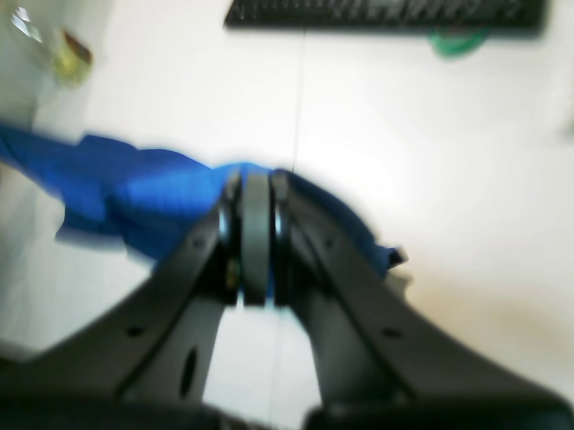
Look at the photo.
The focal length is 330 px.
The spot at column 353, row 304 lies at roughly 0.06 m from the camera.
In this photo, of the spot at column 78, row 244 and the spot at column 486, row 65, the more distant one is the spot at column 78, row 244.
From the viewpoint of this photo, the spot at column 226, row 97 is 0.49 m away.
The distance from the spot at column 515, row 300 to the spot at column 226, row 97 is 0.43 m.
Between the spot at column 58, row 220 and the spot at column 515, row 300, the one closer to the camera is the spot at column 515, row 300.
